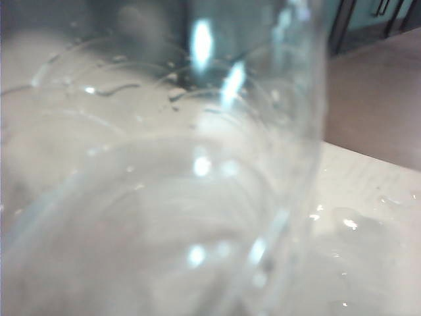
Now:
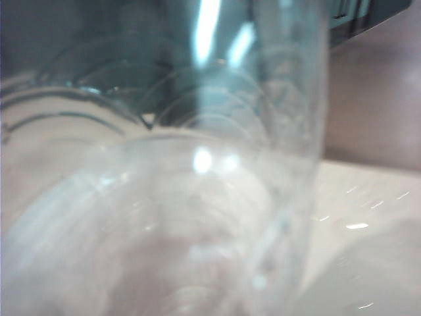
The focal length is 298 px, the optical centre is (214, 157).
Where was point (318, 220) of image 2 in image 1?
[315, 204]
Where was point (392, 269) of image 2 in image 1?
[389, 270]
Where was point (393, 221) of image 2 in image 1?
[399, 219]
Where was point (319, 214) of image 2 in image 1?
[317, 198]
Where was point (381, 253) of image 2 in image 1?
[379, 251]
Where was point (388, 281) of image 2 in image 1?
[382, 282]
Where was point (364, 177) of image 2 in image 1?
[375, 169]
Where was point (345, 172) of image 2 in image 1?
[354, 160]
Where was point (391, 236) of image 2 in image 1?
[394, 234]
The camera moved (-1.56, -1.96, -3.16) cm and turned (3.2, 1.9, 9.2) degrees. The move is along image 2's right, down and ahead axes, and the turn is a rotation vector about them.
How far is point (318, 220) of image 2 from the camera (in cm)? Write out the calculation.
Same point in image 1: (315, 204)
Lens distortion: small
Corrected for the turn = (315, 204) rotated by (-3.2, -1.9, -9.2) degrees = (312, 205)
Shift in y = 205 - 220 = -15 px
Pixels from centre = 205 - 157 = 48 px
Depth = (focal length * move down - pixels from centre * move ahead) / shift = (298 * (-1.96) - 48 * (-3.16)) / (-15) = (-584.08 - (-151.68)) / (-15) = -432.4 / (-15) = 28.8 cm
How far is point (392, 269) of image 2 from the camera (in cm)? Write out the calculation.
Same point in image 1: (389, 270)
Lens distortion: small
Corrected for the turn = (389, 270) rotated by (-3.2, -1.9, -9.2) degrees = (396, 258)
Shift in y = 258 - 269 = -11 px
Pixels from centre = 258 - 157 = 101 px
Depth = (focal length * move down - pixels from centre * move ahead) / shift = (298 * (-1.96) - 101 * (-3.16)) / (-11) = (-584.08 - (-319.16)) / (-11) = -264.92 / (-11) = 24.1 cm
